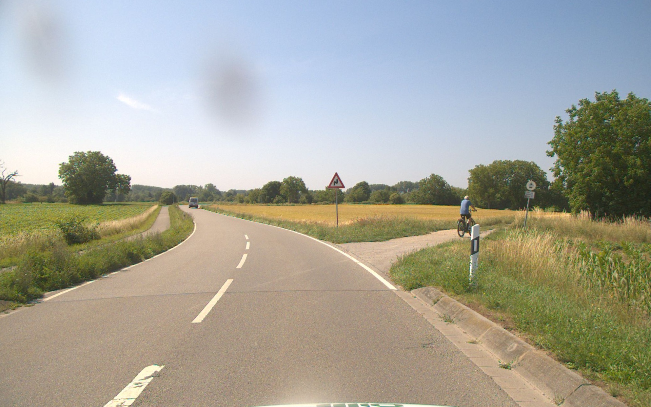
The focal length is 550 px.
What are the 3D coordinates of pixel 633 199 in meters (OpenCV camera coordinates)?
(23.77, -0.03, 42.95)

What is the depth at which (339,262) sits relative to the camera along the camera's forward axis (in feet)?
46.9

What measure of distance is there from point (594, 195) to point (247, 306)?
42.9 m

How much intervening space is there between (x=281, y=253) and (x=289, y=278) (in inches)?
232

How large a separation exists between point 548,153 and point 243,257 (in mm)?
41574

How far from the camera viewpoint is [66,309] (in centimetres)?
868

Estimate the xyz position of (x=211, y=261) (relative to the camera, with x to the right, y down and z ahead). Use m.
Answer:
(-3.32, 1.63, 15.29)

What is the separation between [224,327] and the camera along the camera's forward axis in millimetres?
6841

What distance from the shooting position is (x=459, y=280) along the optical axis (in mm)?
8484

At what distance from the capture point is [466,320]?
22.8 ft

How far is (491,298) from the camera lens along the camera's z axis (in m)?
7.27

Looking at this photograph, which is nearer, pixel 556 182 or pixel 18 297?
pixel 18 297

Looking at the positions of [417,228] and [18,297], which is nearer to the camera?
[18,297]

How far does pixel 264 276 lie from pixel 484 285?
4797mm

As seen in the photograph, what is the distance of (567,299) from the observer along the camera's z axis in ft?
25.4

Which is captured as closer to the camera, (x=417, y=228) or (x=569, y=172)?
(x=417, y=228)

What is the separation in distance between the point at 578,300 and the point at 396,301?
2651 millimetres

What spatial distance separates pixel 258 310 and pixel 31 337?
2.86 m

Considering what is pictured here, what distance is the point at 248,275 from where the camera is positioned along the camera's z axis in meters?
11.8

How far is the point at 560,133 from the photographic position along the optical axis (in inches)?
1955

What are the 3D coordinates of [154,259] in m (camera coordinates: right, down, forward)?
(-5.48, 1.77, 17.02)

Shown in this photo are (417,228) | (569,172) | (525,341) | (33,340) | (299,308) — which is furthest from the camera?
(569,172)

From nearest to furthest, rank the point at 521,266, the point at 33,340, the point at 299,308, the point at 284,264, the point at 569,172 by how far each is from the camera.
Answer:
1. the point at 33,340
2. the point at 299,308
3. the point at 521,266
4. the point at 284,264
5. the point at 569,172
